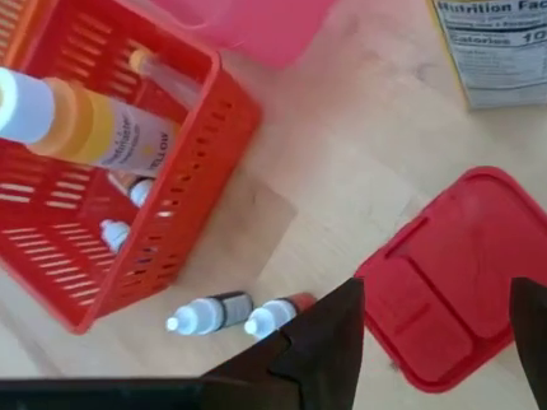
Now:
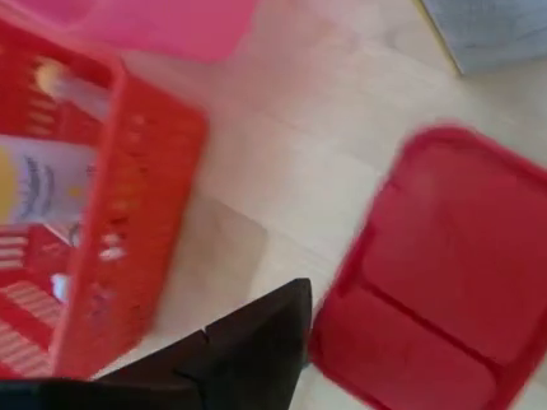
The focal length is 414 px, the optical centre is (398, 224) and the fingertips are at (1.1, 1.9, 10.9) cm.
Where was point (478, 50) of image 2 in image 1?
[486, 93]
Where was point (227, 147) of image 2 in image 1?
[274, 137]
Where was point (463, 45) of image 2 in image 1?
[476, 88]
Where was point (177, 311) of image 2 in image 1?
[204, 266]
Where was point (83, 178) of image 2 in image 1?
[157, 142]
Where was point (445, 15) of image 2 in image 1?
[466, 65]
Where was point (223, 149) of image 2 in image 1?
[270, 139]
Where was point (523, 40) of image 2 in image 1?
[518, 90]
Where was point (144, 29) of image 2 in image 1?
[237, 34]
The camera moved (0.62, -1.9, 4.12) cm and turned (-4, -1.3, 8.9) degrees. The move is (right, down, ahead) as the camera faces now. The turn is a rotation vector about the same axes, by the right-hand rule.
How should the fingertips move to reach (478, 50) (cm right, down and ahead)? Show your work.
Match in image 1: (486, 93)
Lens distortion: small
With the camera's turn undone = (486, 93) rotated by (4, 1.3, -8.9) degrees = (474, 47)
Parallax in x = 474 - 478 = -4 px, too small to triangulate
Depth by eye: about 13.1 cm
Right of the camera = (x - centre x) * depth / focal length = (478 - 398) * 13.1 / 414 = 2.5 cm
Down from the camera = (y - centre y) * depth / focal length = (50 - 224) * 13.1 / 414 = -5.5 cm
Offset = (right, down, depth) - fingertips = (2.5, -5.5, 13.1) - (1.1, 1.9, 10.9) = (1.4, -7.4, 2.2) cm
Between the fingers? no
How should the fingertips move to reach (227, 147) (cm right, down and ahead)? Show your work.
Match in image 1: (274, 137)
Lens distortion: small
With the camera's turn undone = (274, 137) rotated by (4, 1.3, -8.9) degrees = (268, 127)
Parallax in x = 268 - 227 = 41 px
Pixels from centre = 268 - 398 = -130 px
Depth = (focal length * move right - pixels from centre * move ahead) / parallax = (414 * 0.62 - (-130) * 4.12) / 41 = (256.68 - (-535.6)) / 41 = 792.28 / 41 = 19.3 cm
Right of the camera = (x - centre x) * depth / focal length = (227 - 398) * 19.3 / 414 = -8.0 cm
Down from the camera = (y - centre y) * depth / focal length = (147 - 224) * 19.3 / 414 = -3.6 cm
Offset = (right, down, depth) - fingertips = (-8.0, -3.6, 19.3) - (1.1, 1.9, 10.9) = (-9.1, -5.5, 8.4) cm
Between the fingers? no
